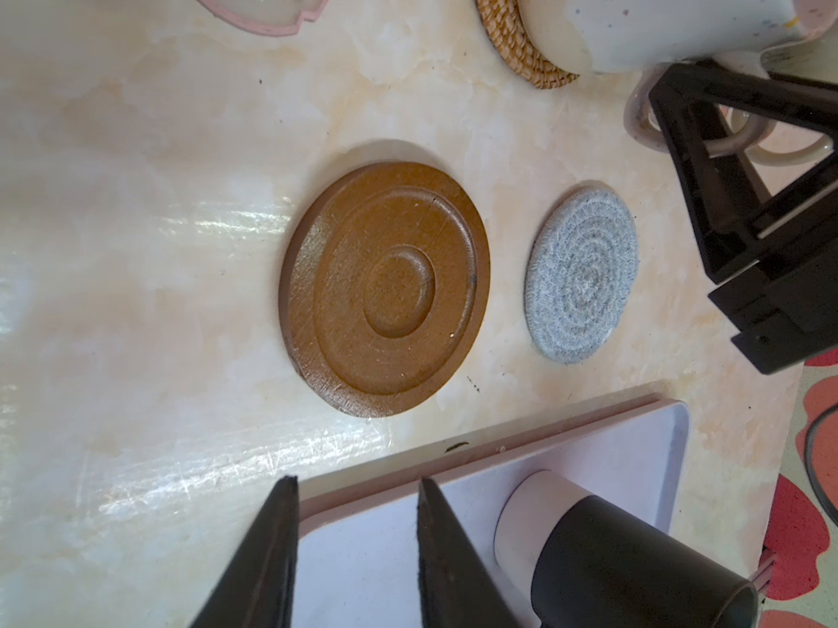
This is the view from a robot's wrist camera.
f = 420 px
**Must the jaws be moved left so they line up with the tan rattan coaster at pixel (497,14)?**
No

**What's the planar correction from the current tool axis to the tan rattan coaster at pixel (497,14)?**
Right 0.069 m, up 0.097 m

